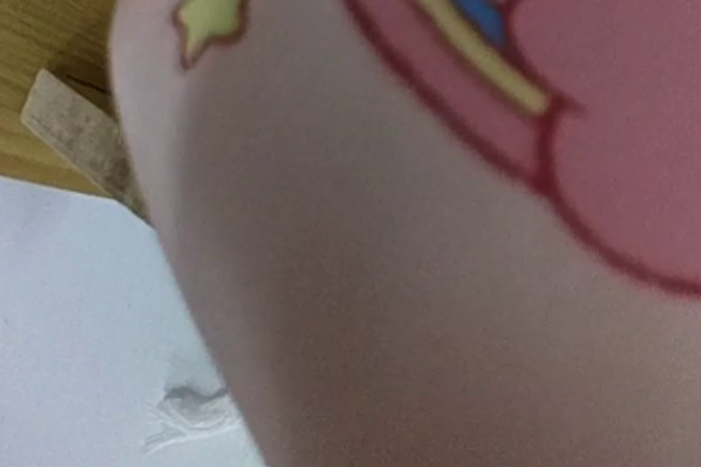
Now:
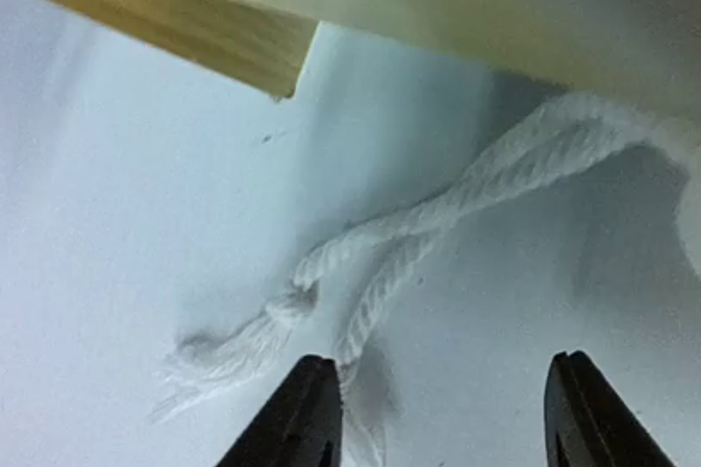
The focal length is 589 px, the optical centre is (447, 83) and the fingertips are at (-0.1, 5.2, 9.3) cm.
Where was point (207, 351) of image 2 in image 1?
[193, 404]
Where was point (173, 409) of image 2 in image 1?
[161, 443]
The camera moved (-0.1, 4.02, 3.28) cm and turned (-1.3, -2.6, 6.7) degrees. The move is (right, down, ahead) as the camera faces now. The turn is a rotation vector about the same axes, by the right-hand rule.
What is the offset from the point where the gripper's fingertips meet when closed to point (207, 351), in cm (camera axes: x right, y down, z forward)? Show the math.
Same point in image 1: (193, 404)
Lens distortion: too large to triangulate
Depth by eye ≈ 13.1 cm
Right of the camera ≈ -6.1 cm
Down from the camera ≈ 6.8 cm
Offset = (right, down, depth) − fingertips = (-6.1, 6.8, 13.1) − (-0.1, 5.2, 9.3) = (-6.0, 1.6, 3.8) cm
Would closing now pinch that exact spot? no
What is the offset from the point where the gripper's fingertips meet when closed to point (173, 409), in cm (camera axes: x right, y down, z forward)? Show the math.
Same point in image 1: (161, 443)
Lens distortion: too large to triangulate
Depth by eye ≈ 13.0 cm
Right of the camera ≈ -7.4 cm
Down from the camera ≈ 8.8 cm
Offset = (right, down, depth) − fingertips = (-7.4, 8.8, 13.0) − (-0.1, 5.2, 9.3) = (-7.3, 3.6, 3.7) cm
Would closing now pinch that exact spot? no
